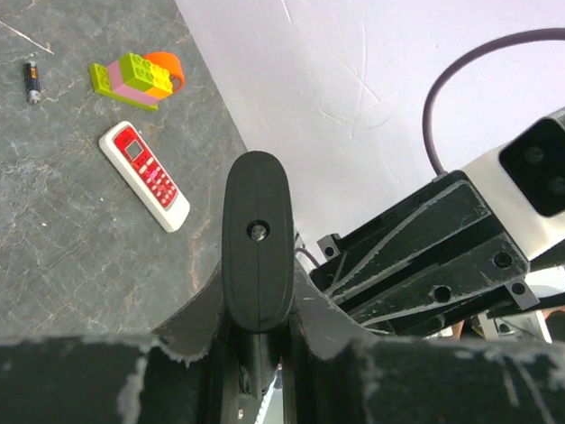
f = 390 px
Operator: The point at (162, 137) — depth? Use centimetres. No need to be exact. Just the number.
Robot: 51
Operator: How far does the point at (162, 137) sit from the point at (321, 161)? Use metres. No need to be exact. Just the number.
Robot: 0.34
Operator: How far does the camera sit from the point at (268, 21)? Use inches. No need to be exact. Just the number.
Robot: 27
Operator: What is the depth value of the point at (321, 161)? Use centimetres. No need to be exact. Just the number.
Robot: 76
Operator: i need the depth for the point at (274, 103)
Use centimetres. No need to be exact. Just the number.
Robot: 74
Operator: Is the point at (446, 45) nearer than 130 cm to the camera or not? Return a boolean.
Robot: true
